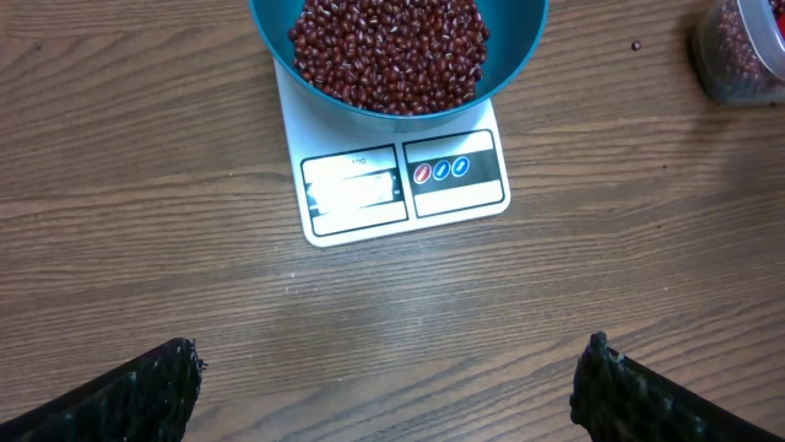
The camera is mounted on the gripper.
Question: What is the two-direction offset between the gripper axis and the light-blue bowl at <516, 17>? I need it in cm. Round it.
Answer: 8 centimetres right; 8 centimetres up

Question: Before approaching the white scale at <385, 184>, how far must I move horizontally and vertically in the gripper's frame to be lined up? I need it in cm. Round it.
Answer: 1 centimetre left; 3 centimetres down

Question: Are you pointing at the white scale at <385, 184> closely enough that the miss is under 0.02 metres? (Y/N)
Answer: N

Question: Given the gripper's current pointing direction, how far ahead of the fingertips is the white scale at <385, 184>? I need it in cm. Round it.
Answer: 20 centimetres

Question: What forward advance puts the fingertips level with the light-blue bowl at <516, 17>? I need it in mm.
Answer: 207 millimetres

